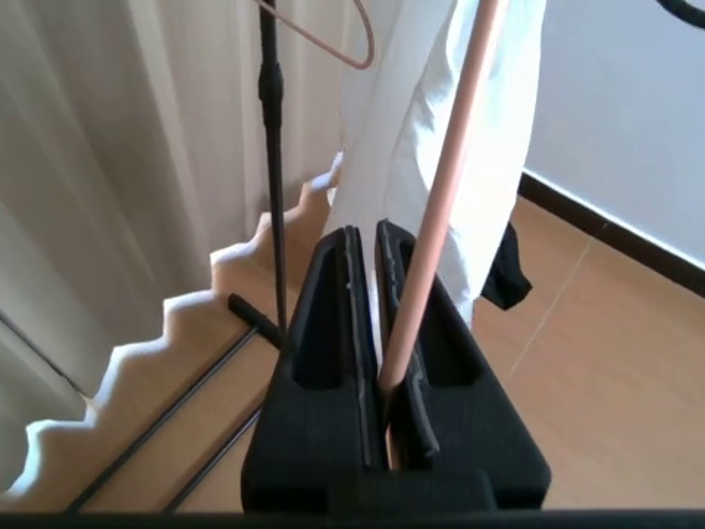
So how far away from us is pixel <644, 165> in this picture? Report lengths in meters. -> about 1.414 m
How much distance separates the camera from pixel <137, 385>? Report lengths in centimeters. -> about 121.5 cm
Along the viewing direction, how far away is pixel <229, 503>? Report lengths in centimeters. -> about 107.5 cm
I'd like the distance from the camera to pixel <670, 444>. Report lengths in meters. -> about 1.266 m
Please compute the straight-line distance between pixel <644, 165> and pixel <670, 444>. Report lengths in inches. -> about 30.0 in
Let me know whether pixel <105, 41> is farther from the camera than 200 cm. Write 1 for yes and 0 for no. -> 0
